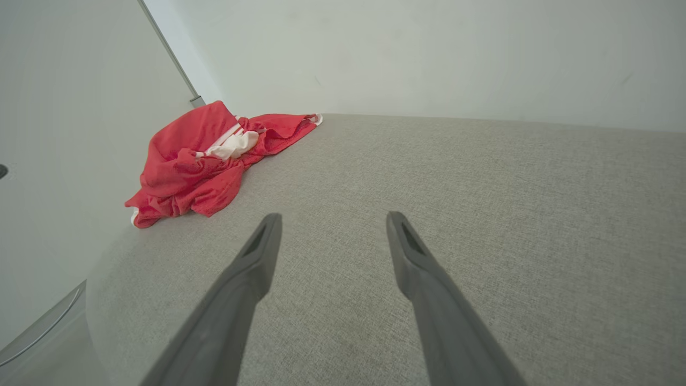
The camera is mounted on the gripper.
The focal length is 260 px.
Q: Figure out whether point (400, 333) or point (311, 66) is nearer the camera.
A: point (400, 333)
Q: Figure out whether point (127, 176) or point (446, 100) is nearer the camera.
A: point (446, 100)
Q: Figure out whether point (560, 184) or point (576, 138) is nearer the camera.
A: point (560, 184)
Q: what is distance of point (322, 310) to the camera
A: about 191 mm
